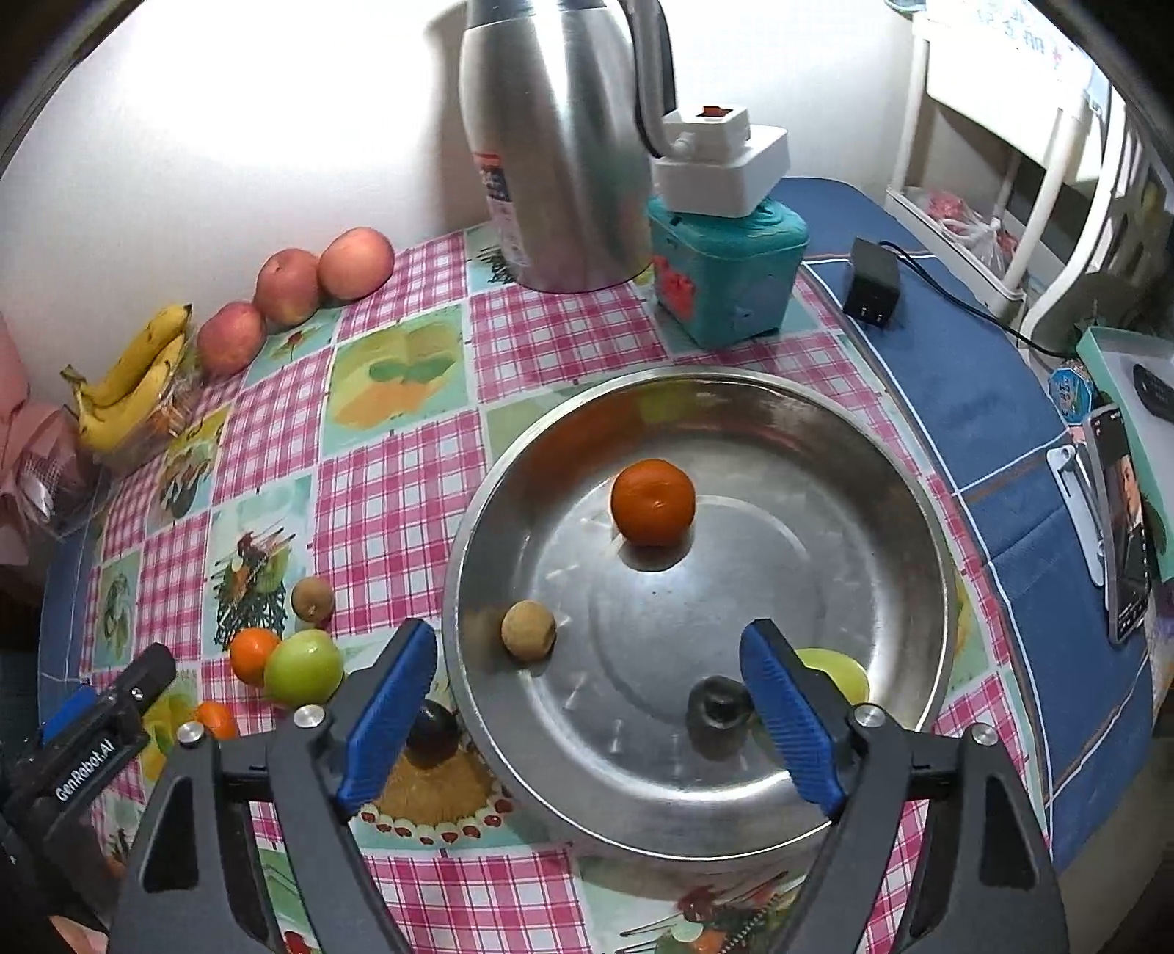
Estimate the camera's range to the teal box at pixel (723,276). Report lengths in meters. 0.213
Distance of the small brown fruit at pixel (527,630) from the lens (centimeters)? 18.9
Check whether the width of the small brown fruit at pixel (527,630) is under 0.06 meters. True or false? True.
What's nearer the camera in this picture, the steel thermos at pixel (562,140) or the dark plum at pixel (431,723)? dark plum
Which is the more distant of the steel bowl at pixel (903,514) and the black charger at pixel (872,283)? black charger
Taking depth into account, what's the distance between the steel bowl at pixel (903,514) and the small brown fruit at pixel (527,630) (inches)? 7.5
